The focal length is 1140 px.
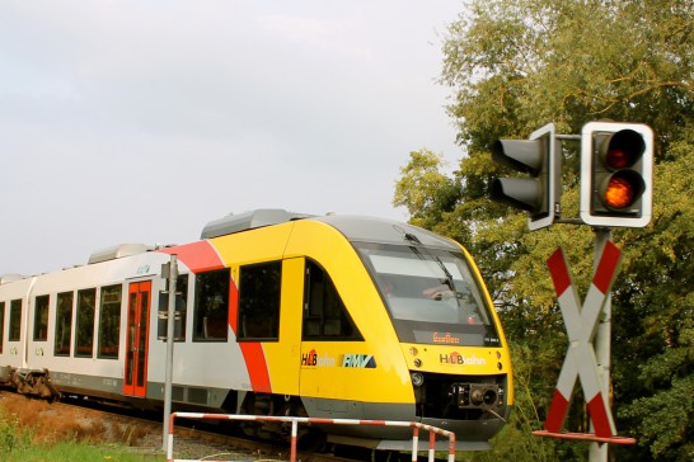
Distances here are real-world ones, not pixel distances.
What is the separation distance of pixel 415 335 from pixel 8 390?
22.5m

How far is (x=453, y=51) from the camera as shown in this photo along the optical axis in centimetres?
3096

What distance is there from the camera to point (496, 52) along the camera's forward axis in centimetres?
3018

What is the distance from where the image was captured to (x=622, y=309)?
27.0 metres

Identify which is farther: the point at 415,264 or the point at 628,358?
the point at 628,358

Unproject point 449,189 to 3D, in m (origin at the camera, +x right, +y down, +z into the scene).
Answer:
(3.27, -1.31, 36.61)

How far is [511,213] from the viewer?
29479mm

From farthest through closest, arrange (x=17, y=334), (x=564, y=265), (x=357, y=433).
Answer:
(x=17, y=334) → (x=357, y=433) → (x=564, y=265)

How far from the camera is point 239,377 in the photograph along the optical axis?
18172 millimetres

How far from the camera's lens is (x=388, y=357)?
49.0ft

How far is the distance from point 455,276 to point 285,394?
304cm

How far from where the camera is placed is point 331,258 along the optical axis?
16075 mm

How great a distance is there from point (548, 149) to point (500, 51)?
23.3 m

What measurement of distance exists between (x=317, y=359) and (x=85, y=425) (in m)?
7.54

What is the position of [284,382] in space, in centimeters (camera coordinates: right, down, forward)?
(-93, 224, 1678)

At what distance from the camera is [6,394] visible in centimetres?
3265

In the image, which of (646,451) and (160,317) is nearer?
(160,317)

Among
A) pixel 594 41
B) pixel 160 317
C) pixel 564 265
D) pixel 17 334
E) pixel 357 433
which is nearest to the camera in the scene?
pixel 564 265

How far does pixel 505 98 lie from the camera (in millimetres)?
29951

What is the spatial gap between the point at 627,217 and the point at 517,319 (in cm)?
2259

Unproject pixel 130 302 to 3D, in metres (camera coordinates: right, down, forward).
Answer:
(-4.40, 1.47, 23.36)

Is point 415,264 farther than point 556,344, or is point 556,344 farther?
point 556,344

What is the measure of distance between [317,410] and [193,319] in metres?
4.90
